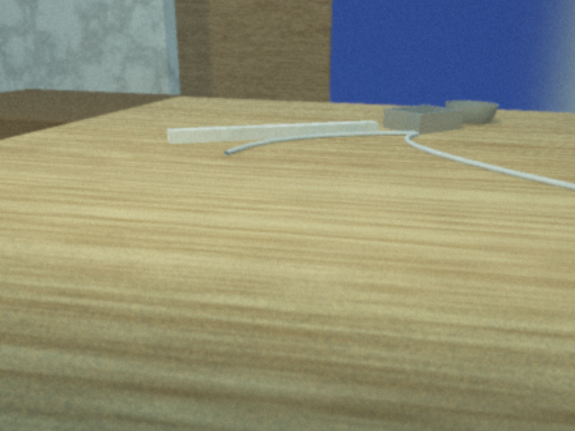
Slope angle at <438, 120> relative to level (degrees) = 90°
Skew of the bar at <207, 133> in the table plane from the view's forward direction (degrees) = 70°
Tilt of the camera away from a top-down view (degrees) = 72°
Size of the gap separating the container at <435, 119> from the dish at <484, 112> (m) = 0.024 meters
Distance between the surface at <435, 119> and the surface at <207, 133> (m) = 0.224 meters
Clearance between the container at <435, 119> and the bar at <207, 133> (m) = 0.027 meters
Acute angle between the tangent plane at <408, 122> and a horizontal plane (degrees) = 90°
